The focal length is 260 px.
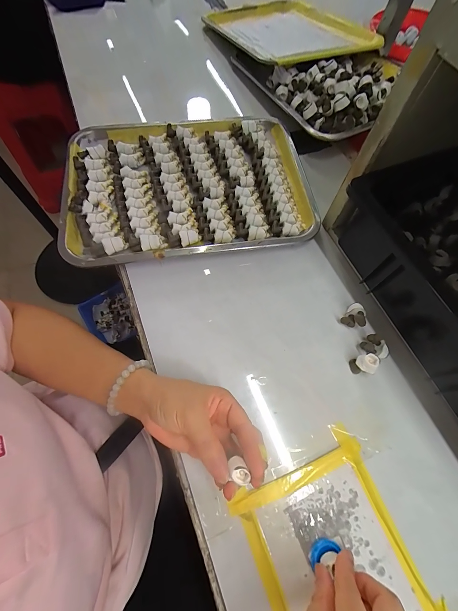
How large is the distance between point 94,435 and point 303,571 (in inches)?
10.45

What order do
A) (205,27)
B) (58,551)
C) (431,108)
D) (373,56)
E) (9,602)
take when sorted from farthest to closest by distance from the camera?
(205,27) > (373,56) > (431,108) > (58,551) > (9,602)

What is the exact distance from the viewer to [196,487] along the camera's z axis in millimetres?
258

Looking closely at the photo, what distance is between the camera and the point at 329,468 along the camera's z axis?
264mm

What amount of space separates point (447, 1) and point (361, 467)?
0.38 metres

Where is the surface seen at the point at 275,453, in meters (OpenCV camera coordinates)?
(0.048, 0.153, 0.270)

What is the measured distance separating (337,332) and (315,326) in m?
0.03

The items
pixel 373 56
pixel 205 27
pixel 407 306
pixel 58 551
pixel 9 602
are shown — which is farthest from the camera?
pixel 205 27

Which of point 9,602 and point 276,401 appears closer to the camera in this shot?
point 9,602

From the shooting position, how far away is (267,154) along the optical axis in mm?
411

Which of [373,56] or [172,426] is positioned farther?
[373,56]

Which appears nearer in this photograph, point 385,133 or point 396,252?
point 385,133

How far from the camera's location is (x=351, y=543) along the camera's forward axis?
0.24 meters

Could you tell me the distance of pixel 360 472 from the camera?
263 millimetres

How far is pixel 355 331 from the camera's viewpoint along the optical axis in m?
0.32

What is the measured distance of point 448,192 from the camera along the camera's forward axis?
0.34 m

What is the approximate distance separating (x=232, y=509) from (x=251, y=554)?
38 millimetres

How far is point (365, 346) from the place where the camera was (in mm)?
303

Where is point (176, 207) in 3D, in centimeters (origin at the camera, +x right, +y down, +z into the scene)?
(-7.2, -13.4, 35.9)

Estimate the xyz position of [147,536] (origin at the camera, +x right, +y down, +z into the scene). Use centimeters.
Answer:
(-10.2, 29.2, 33.1)

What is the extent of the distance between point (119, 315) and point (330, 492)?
103.6 cm

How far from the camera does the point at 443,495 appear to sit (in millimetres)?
260

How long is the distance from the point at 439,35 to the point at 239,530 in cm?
42.6
